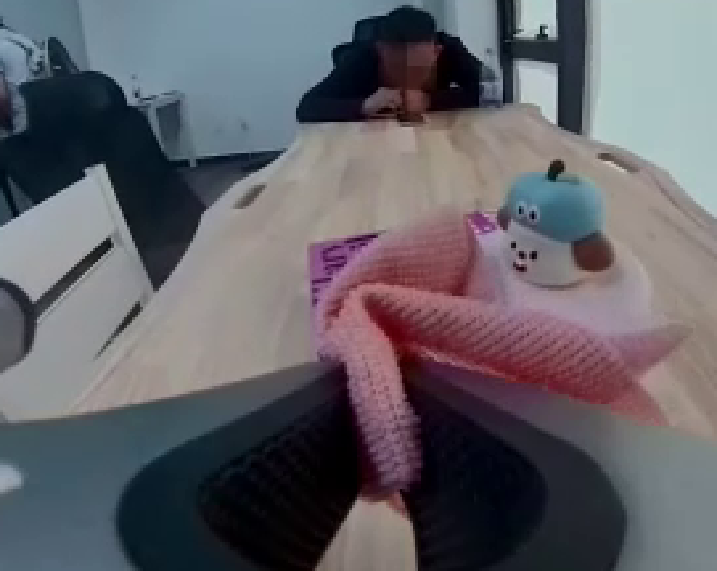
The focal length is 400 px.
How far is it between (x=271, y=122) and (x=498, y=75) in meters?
2.696

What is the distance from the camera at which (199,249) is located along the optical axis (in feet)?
1.781

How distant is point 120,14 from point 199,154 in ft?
5.076

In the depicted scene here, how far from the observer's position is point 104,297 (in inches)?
23.27

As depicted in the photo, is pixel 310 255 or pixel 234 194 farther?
pixel 234 194

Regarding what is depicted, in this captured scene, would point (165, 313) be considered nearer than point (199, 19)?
Yes

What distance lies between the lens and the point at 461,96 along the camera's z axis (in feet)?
3.701

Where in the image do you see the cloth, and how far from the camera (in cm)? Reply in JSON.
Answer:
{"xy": [445, 337], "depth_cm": 11.7}

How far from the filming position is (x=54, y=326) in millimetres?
482

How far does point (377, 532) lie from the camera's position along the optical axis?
221 mm

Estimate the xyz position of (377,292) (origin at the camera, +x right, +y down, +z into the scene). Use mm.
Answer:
(5, 2, 118)

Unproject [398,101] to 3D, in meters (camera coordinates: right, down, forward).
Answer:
(0.119, -0.553, 1.112)

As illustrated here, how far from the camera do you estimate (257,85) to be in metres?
3.138

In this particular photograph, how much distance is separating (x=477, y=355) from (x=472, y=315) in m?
0.012

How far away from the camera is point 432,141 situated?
86.8cm

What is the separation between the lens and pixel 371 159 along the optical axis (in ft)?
2.624

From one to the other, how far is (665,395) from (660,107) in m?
1.083

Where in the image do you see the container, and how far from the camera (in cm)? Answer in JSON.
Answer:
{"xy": [567, 257], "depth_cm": 10.9}

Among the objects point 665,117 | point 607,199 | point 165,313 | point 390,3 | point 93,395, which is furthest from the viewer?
point 390,3
